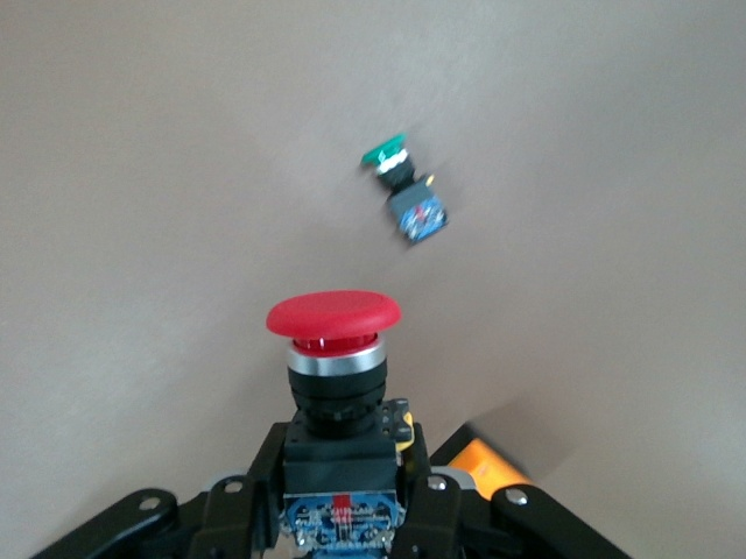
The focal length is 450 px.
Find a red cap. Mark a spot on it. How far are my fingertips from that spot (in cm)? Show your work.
Where the fingertips would meet: pixel (346, 445), depth ≈ 16.4 cm
Red cap: pixel (328, 323), depth ≈ 12.5 cm
Forward = object depth - fingertip depth = 12.5 - 16.4 = -3.9 cm
Right of the fingertips ≈ -0.2 cm
Down from the fingertips ≈ -4.8 cm
Distance = √(forward² + right² + down²) = √((-3.9)² + (-0.2)² + (-4.8)²) = 6.2 cm
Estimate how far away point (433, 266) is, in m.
0.380
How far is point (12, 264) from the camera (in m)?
0.377
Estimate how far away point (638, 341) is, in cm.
39.5
